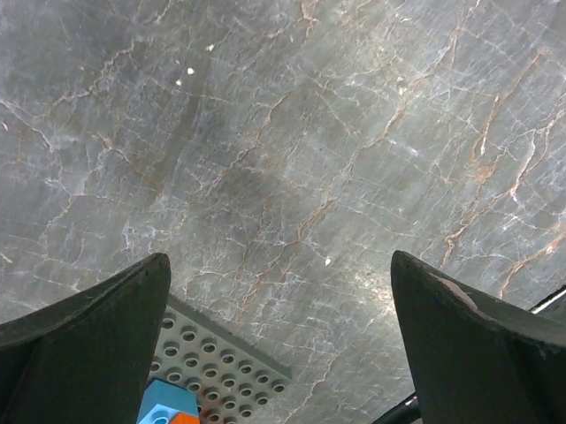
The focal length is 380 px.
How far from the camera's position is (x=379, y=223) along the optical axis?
229 millimetres

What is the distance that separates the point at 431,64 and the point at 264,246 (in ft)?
0.425

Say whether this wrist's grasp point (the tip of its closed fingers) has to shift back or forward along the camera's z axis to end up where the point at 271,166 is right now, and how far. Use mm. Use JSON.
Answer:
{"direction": "forward", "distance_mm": 51}

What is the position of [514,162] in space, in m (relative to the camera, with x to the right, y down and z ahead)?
(0.138, -0.029, 0.226)

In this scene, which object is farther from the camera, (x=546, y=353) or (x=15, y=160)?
(x=15, y=160)

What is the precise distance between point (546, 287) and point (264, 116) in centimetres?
24.9

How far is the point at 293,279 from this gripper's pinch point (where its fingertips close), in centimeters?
9.1

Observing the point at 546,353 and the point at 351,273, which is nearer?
the point at 546,353

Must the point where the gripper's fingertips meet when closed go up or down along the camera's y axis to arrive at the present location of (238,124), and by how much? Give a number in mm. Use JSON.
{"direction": "up", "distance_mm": 61}

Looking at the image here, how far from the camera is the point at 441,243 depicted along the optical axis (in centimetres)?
24.5

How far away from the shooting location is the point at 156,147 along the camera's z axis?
0.606 feet

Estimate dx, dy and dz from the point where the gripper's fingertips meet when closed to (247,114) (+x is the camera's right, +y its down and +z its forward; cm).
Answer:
(-1.6, -6.6, 3.6)

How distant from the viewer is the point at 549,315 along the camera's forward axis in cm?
29.9

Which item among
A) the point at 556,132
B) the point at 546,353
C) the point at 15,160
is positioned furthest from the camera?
the point at 556,132

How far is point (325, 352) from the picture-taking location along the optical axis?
273 millimetres

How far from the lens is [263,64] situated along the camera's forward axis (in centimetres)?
17.6

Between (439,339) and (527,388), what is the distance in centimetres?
3.6

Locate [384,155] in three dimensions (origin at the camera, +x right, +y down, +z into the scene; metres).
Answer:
(0.055, -0.031, 0.208)

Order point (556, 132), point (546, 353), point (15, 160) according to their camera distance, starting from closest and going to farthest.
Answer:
point (546, 353) → point (15, 160) → point (556, 132)

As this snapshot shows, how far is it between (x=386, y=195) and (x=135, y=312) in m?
0.154

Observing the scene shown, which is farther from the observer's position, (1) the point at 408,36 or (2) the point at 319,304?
(2) the point at 319,304

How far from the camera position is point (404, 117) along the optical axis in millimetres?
200

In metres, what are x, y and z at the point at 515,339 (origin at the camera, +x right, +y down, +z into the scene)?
(0.043, 0.024, 0.070)

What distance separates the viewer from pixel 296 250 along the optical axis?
22.7 centimetres

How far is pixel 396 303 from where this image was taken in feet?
0.462

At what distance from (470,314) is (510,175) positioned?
178mm

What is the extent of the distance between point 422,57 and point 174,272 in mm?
174
